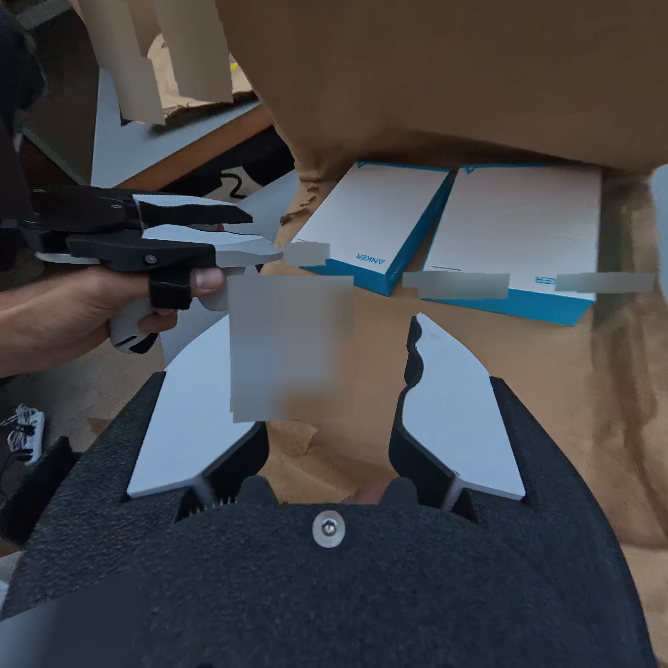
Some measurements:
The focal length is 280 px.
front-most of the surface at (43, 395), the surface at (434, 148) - the surface at (434, 148)
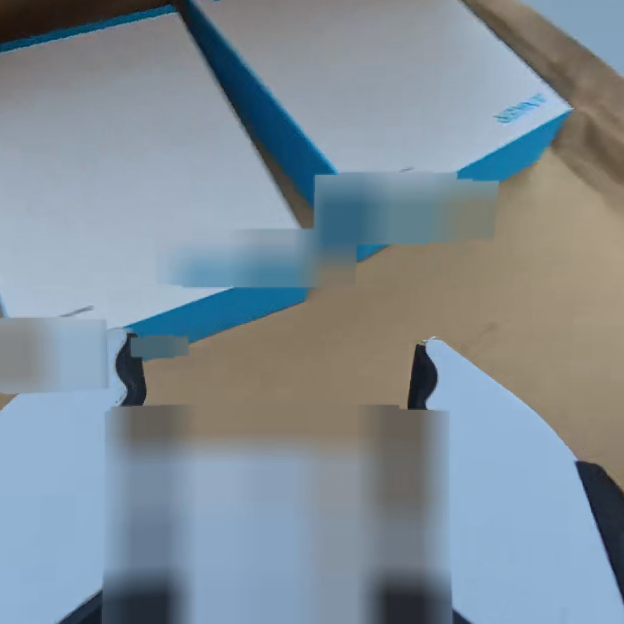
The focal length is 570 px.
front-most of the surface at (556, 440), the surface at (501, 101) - the surface at (556, 440)
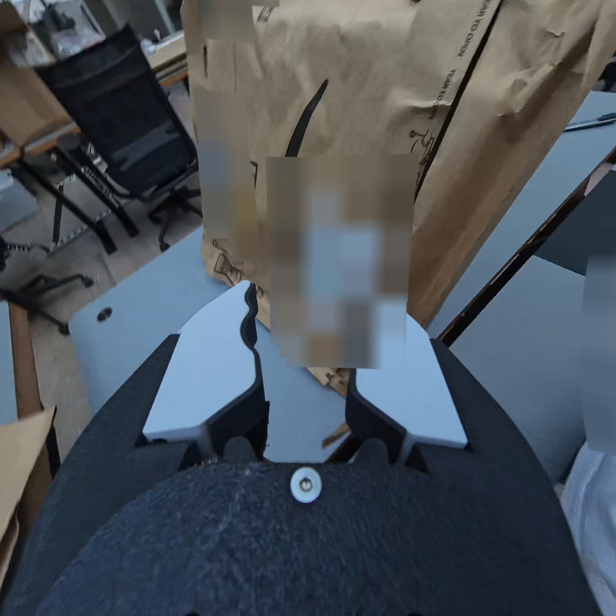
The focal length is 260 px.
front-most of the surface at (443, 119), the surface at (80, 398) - the surface at (443, 119)
